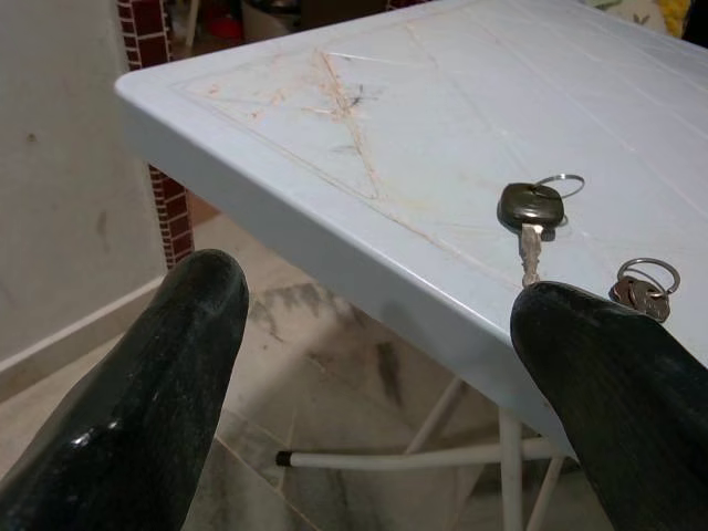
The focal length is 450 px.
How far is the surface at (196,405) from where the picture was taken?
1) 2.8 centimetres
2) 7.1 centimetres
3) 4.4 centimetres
2
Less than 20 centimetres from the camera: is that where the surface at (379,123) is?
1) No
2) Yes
1
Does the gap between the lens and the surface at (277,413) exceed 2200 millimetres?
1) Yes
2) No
2
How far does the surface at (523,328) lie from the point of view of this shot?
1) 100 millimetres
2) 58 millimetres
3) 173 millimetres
1
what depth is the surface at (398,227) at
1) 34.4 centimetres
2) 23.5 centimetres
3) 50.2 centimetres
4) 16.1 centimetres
2
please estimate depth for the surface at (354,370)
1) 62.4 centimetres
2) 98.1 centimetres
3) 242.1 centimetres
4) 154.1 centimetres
2
